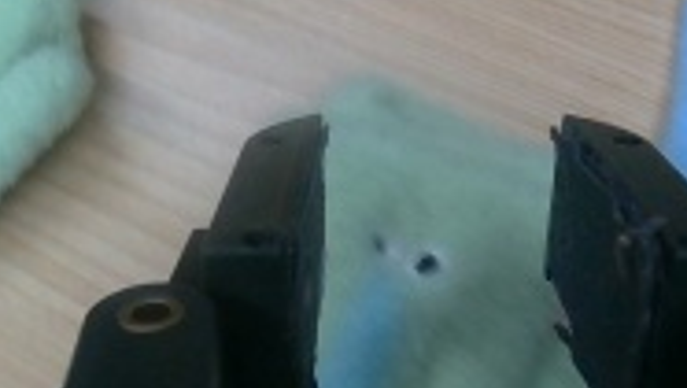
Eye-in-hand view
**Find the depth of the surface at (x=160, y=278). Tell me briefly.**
The z-distance from the camera to the surface at (x=160, y=278) is 7.1 in.

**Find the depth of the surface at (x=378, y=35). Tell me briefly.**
The z-distance from the camera to the surface at (x=378, y=35) is 7.9 in.

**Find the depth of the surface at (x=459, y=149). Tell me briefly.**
The z-distance from the camera to the surface at (x=459, y=149) is 7.4 in.

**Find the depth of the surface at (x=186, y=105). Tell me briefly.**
The z-distance from the camera to the surface at (x=186, y=105) is 7.7 in.

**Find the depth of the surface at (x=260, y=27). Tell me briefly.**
The z-distance from the camera to the surface at (x=260, y=27) is 8.1 in.

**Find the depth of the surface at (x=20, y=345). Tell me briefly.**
The z-distance from the camera to the surface at (x=20, y=345) is 6.9 in.

